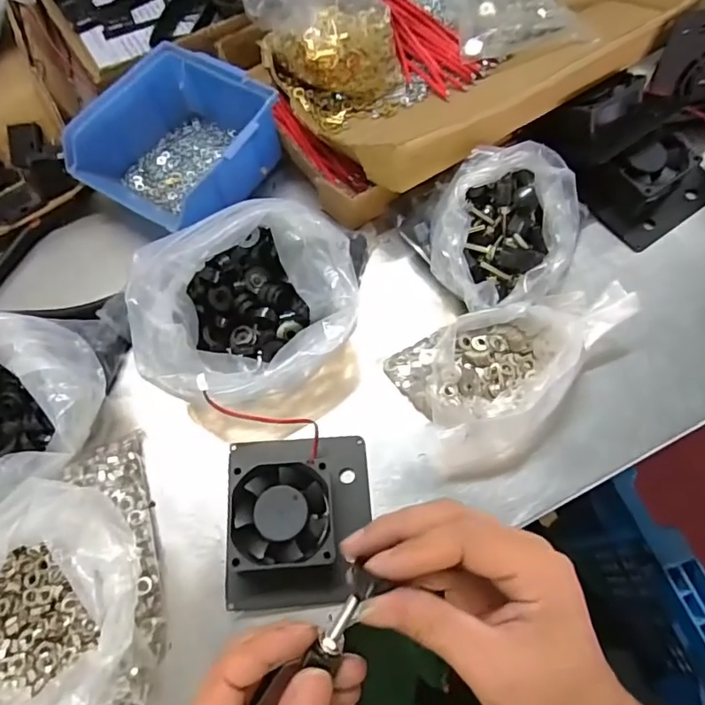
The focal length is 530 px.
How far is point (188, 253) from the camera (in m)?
0.31
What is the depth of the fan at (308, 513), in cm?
32.0
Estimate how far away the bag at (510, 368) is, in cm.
34.7
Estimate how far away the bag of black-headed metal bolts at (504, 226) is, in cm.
36.7
